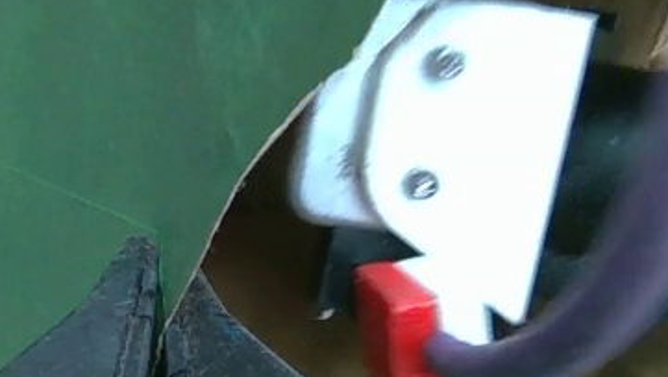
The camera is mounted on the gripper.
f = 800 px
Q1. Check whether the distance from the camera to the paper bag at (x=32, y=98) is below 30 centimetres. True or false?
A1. True

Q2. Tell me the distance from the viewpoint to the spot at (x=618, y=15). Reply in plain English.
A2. I'd say 20.3 centimetres.

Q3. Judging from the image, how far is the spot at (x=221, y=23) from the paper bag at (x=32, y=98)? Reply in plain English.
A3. About 6.4 centimetres.

